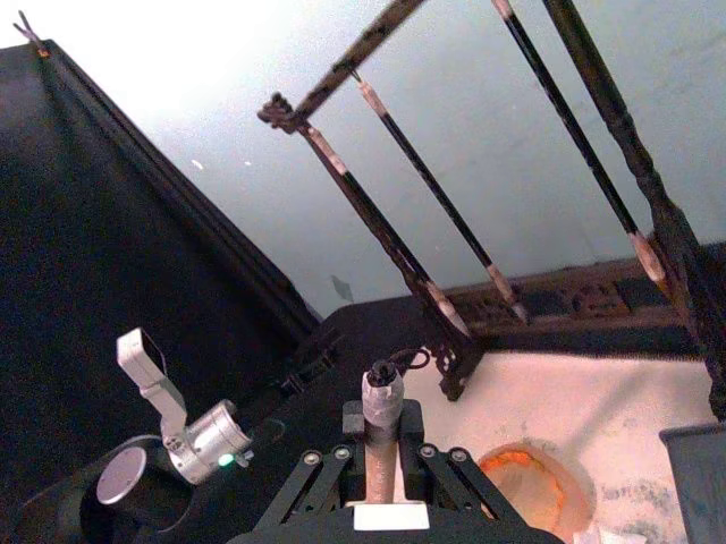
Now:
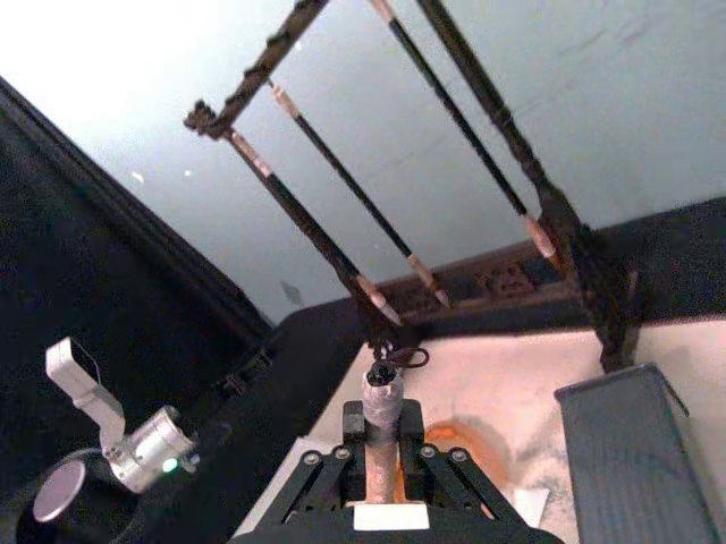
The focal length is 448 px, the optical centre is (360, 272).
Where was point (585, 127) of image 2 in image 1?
[694, 136]
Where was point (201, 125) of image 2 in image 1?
[276, 118]
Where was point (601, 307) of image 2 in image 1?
[716, 341]
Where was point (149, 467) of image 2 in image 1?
[206, 460]
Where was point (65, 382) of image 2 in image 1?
[134, 373]
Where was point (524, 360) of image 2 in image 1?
[608, 387]
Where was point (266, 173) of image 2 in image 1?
[340, 171]
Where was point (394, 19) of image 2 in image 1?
[511, 16]
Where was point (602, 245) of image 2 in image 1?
[718, 270]
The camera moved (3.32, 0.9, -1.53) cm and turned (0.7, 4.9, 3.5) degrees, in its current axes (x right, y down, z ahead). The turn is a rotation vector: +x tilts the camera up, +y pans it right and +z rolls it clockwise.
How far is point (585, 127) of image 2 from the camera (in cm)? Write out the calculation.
In image 1: (694, 136)
Lens distortion: small
Corrected for the turn = (694, 136) rotated by (-0.7, -4.9, -3.5) degrees = (629, 132)
Disparity in x = 629 - 585 = 44 px
Pixels from centre = 629 - 360 = 269 px
Depth = (focal length * move right - pixels from centre * move ahead) / disparity = (448 * 3.32 - 269 * (-1.53)) / 44 = (1487.36 - (-411.57)) / 44 = 1898.93 / 44 = 43.2 cm
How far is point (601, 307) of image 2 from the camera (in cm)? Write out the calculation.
In image 1: (716, 341)
Lens distortion: small
Corrected for the turn = (716, 341) rotated by (-0.7, -4.9, -3.5) degrees = (661, 323)
Disparity in x = 661 - 601 = 60 px
Pixels from centre = 661 - 360 = 301 px
Depth = (focal length * move right - pixels from centre * move ahead) / disparity = (448 * 3.32 - 301 * (-1.53)) / 60 = (1487.36 - (-460.53)) / 60 = 1947.89 / 60 = 32.5 cm
